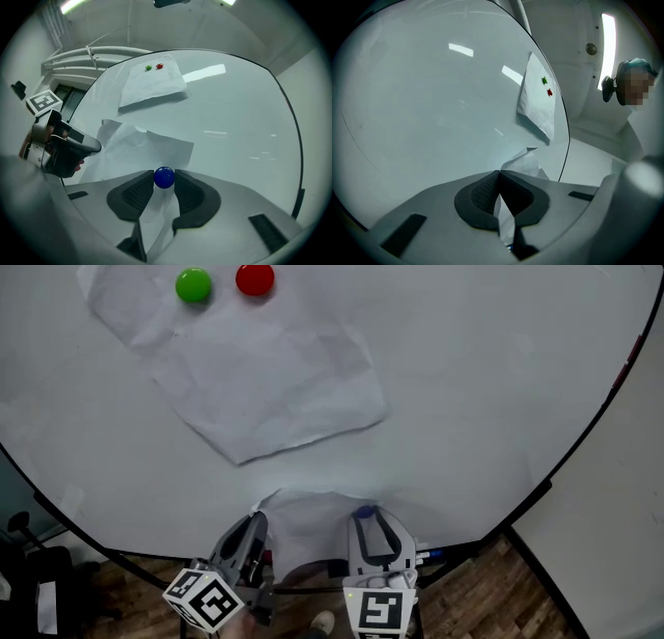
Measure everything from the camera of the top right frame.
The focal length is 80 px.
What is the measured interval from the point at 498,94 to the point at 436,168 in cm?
14.0

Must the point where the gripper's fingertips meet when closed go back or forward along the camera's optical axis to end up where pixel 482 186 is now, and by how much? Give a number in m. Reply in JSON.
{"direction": "back", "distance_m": 0.039}

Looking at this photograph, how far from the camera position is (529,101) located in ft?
0.530

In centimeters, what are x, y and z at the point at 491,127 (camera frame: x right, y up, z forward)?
(-1.0, 0.8, 11.9)

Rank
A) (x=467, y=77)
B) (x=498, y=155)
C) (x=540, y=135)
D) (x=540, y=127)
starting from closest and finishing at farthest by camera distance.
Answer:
1. (x=467, y=77)
2. (x=498, y=155)
3. (x=540, y=127)
4. (x=540, y=135)

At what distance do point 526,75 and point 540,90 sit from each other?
71mm

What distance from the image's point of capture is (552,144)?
0.916 feet

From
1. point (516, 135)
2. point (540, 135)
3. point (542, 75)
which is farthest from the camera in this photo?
point (542, 75)

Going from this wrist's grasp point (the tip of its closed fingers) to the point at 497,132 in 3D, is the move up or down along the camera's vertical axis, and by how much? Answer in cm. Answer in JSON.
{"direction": "up", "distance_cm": 5.2}

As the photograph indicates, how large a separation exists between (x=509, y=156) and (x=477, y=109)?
100 mm

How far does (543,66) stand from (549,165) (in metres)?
0.429

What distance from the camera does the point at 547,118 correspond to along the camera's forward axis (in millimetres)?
222

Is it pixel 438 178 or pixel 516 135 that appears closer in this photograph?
pixel 438 178

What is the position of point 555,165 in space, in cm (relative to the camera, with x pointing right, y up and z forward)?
(28.3, -16.5, 32.6)

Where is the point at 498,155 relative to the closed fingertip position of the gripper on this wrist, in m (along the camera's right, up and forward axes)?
(-0.009, 0.015, 0.017)

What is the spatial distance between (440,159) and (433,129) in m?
0.036

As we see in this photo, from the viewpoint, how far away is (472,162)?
0.333 ft

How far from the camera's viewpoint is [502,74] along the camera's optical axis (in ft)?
0.425

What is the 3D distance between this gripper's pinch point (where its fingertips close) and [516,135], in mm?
66

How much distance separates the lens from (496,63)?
121 mm

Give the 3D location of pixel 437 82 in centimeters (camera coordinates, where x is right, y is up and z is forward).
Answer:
(-7.6, 6.2, 7.1)

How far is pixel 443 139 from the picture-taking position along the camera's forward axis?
0.264 feet

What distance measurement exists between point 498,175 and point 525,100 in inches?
5.88

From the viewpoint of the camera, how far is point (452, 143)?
0.285 ft

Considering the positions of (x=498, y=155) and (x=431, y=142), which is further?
(x=498, y=155)

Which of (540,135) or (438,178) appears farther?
(540,135)

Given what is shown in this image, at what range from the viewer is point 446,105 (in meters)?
0.081
